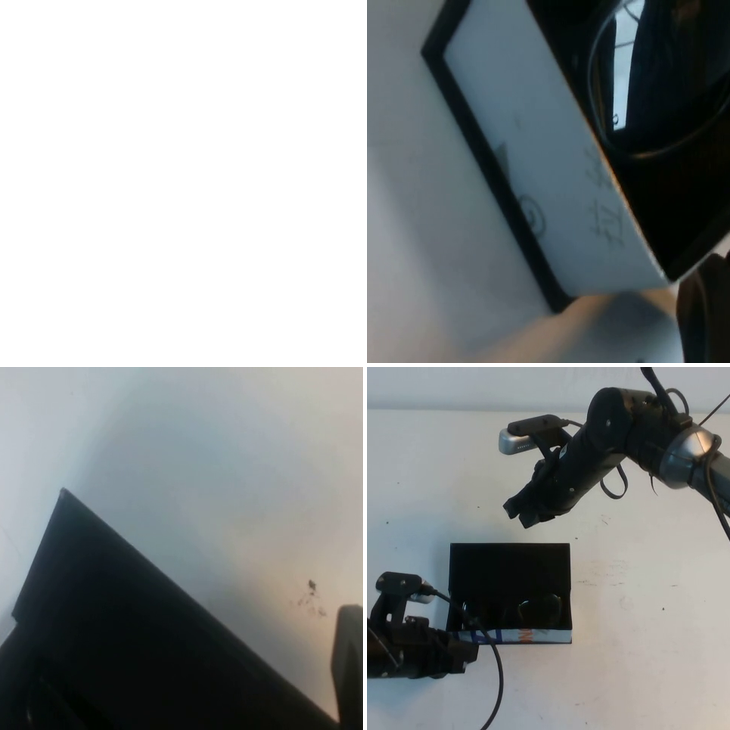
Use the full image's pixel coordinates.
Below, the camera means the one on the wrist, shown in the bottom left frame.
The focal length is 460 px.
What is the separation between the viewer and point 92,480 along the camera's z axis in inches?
9.79

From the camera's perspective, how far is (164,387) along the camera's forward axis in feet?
0.789

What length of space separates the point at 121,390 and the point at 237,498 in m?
0.087

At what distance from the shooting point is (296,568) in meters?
0.214

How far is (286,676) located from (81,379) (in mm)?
189

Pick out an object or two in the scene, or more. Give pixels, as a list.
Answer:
- black case (108, 640)

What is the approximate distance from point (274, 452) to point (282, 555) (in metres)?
0.050

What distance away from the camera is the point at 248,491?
223 mm

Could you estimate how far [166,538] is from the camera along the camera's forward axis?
0.235m

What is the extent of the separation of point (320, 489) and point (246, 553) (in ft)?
0.150

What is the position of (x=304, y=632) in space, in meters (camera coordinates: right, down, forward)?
(0.057, 0.039, 0.210)

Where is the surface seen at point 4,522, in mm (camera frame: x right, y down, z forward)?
(-99, -15, 264)

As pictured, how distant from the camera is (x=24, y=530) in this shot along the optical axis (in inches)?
10.21

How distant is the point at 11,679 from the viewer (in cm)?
20.8

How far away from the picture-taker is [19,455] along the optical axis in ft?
0.863
